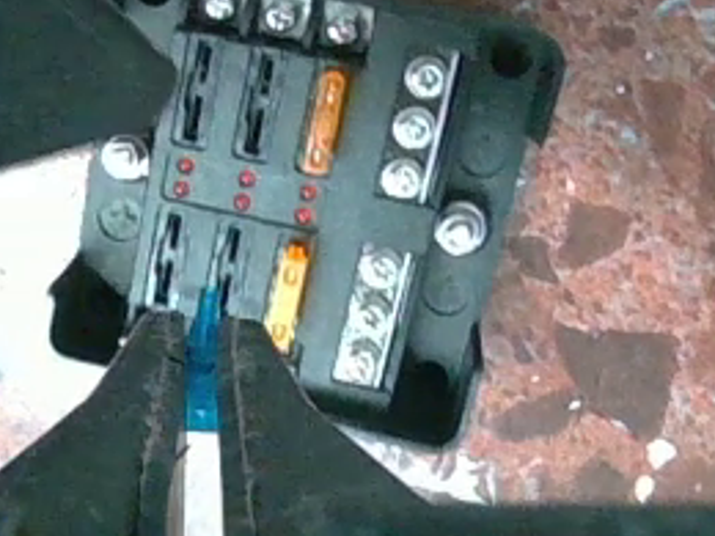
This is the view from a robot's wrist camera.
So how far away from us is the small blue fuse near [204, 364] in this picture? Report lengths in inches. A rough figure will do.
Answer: 5 inches.
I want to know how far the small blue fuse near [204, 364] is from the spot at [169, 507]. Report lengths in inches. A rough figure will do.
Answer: 2 inches.
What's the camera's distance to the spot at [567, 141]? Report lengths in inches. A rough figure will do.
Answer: 9 inches.
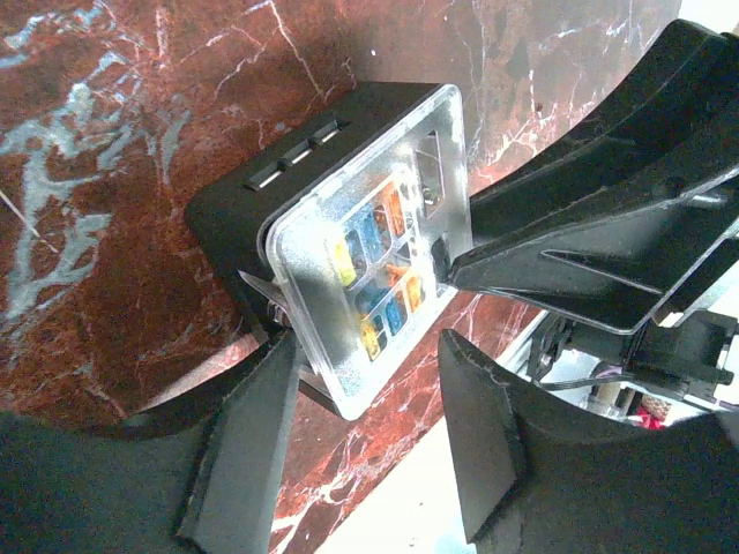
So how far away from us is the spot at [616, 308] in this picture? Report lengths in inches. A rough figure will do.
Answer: 7 inches.
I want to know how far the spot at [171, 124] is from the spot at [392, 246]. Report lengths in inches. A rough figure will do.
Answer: 3 inches.
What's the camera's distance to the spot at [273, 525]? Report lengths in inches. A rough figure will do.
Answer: 4 inches.
